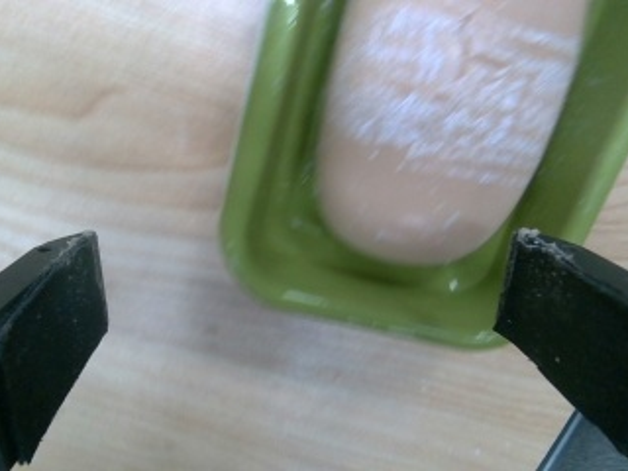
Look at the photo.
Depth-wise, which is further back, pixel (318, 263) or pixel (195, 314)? Pixel (195, 314).
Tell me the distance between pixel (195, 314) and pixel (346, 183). About 8.3 cm.
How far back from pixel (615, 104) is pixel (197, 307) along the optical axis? About 4.6 cm.
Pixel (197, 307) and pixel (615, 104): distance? About 13.6 cm.
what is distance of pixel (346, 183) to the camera About 10.5 cm.
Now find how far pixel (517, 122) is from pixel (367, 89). About 3.6 cm.
